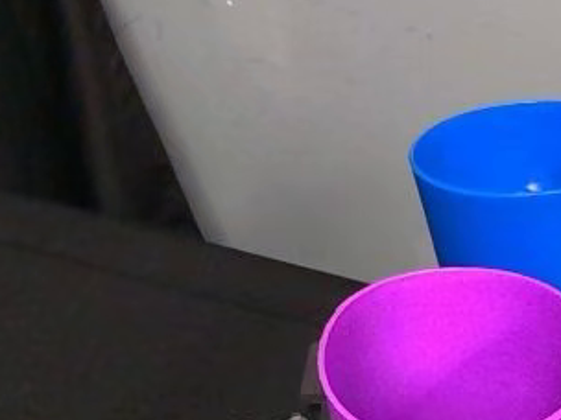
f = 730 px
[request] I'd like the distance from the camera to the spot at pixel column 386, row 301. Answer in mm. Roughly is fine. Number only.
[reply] 155
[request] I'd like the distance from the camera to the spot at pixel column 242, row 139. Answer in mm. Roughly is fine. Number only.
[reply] 907
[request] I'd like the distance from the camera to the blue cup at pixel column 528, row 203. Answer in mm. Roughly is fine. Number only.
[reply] 173
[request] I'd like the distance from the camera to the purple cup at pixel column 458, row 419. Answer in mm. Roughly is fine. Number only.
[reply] 163
